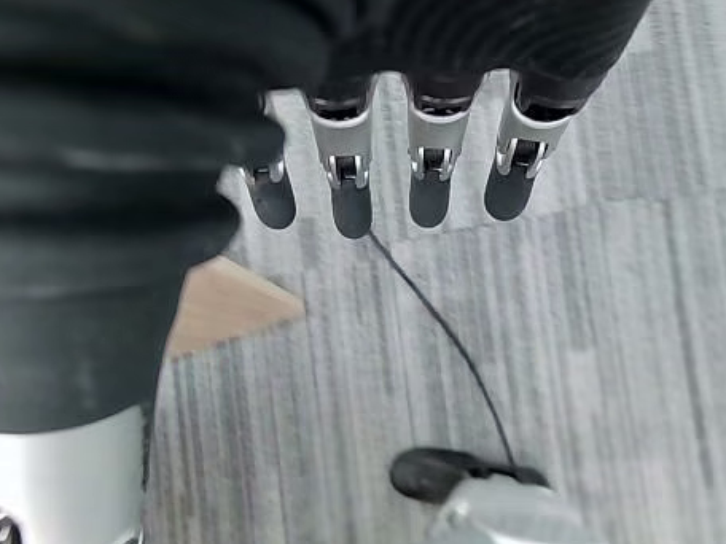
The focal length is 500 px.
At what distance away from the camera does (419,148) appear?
17.6 centimetres

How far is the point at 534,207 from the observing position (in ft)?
2.063

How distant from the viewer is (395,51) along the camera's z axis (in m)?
0.081

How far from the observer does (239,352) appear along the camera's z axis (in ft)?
2.118

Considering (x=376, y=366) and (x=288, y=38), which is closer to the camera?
(x=288, y=38)

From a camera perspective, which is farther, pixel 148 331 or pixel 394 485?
pixel 394 485

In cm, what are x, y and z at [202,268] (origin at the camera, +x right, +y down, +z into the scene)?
(-10.4, -0.2, 32.4)

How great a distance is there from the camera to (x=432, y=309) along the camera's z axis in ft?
2.046

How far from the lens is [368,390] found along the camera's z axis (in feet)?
2.026

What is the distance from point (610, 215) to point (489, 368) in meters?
0.225

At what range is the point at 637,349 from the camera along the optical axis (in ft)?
1.938

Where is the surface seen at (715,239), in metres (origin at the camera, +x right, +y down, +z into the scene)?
(0.396, -0.034, 0.602)

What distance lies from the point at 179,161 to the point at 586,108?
2.197 feet

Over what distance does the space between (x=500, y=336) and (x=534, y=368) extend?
0.053 meters

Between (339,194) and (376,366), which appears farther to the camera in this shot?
(376,366)

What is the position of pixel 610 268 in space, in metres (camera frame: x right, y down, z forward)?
(0.286, -0.002, 0.608)

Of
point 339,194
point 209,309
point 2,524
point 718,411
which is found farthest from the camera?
point 718,411

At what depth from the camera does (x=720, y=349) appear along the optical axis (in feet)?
1.911

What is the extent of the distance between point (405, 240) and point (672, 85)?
0.350m

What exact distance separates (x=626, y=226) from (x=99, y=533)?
648 mm

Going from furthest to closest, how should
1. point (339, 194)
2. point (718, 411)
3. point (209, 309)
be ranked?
point (718, 411) → point (209, 309) → point (339, 194)

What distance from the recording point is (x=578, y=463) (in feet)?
1.892

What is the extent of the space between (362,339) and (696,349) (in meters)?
0.378
